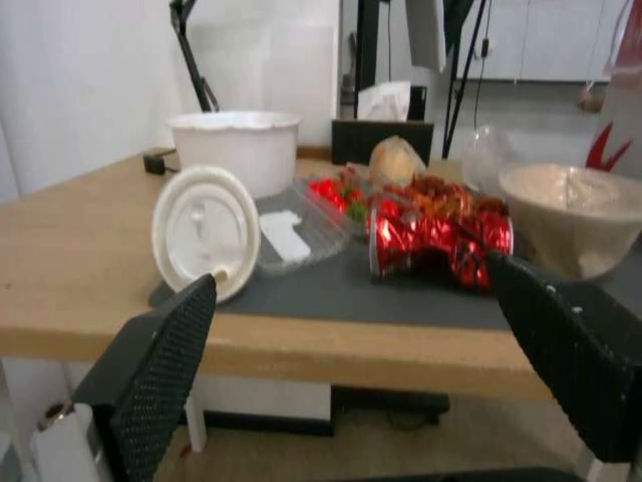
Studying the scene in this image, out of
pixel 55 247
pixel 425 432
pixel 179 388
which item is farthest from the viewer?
pixel 425 432

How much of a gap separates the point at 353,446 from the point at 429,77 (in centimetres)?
230.8

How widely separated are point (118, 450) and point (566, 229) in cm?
33.8

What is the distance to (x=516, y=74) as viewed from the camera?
7.739 ft

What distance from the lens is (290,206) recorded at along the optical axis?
1.474 ft

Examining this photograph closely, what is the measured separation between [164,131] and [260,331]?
2.457 feet

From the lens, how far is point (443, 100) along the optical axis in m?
2.672

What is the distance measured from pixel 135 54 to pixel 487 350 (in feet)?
2.951

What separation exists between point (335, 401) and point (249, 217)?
3.160 feet

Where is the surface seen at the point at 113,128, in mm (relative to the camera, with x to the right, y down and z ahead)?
(-547, -237, 841)

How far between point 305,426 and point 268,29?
35.08 inches

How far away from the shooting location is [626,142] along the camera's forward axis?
47.4cm

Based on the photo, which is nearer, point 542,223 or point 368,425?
point 542,223

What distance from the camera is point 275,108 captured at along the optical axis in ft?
2.553

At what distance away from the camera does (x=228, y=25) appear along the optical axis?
0.760 metres

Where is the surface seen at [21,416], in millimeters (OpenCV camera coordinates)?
(-845, 348, 907)

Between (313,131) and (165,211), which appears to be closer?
(165,211)

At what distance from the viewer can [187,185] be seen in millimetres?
254

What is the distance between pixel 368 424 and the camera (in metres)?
1.133

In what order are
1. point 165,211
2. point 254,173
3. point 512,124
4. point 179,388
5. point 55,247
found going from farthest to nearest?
1. point 512,124
2. point 254,173
3. point 55,247
4. point 165,211
5. point 179,388

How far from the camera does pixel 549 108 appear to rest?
267.6cm

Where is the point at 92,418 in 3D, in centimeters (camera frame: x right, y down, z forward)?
(-4.6, 2.5, 6.5)
